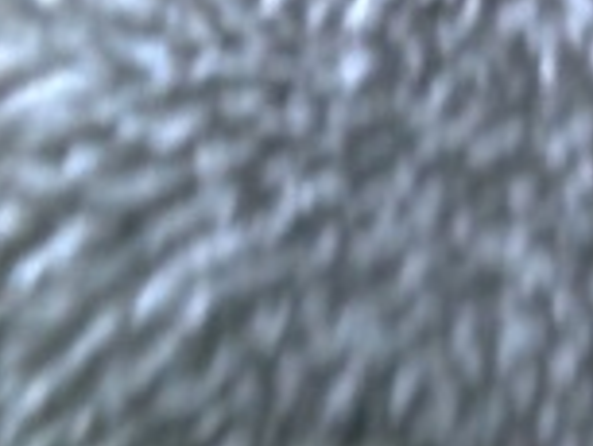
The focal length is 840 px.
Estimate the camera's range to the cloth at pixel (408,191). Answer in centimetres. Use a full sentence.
In camera coordinates, the cloth at pixel (408,191) has a depth of 4.8 centimetres.

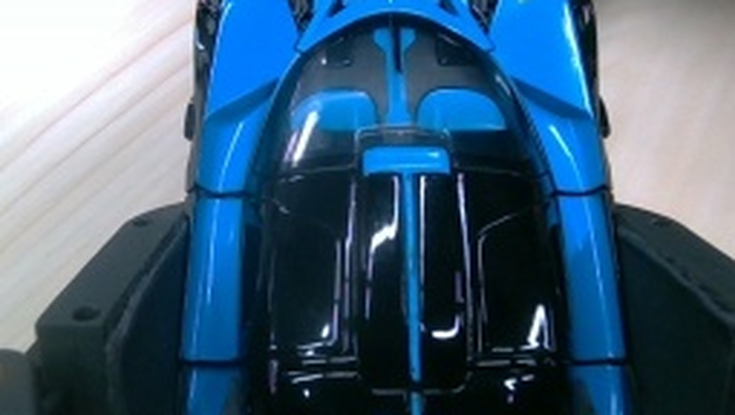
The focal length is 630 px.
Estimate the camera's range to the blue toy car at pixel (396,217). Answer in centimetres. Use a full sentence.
In camera coordinates, the blue toy car at pixel (396,217) has a depth of 7.7 centimetres.

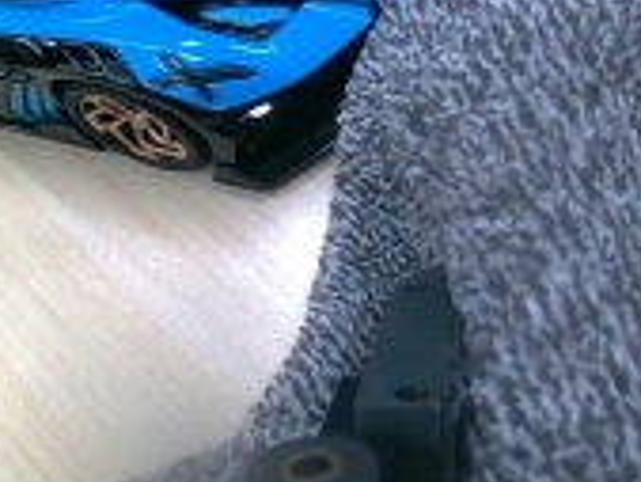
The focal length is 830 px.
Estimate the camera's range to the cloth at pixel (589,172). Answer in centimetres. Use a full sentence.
In camera coordinates, the cloth at pixel (589,172) has a depth of 8.3 centimetres.

